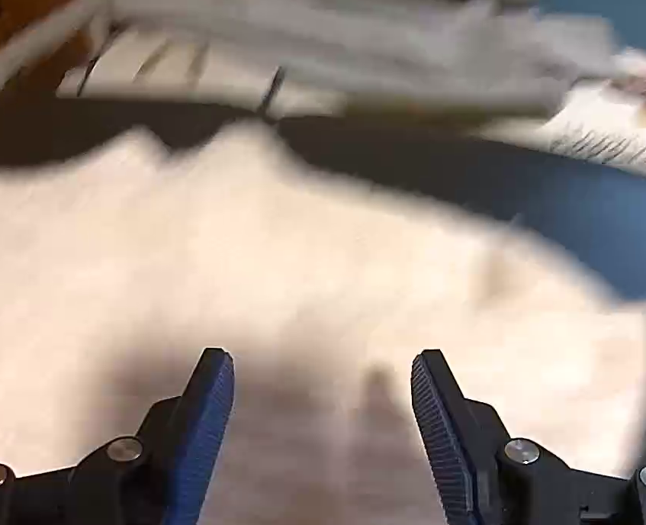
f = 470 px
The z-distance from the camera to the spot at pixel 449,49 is 0.539 m.
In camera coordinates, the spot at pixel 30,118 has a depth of 0.378 m.
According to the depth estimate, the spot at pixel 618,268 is 0.224 m from the camera.
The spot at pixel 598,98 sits 0.475 m from the camera.
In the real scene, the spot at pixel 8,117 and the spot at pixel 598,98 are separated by 0.666 m, point to point.
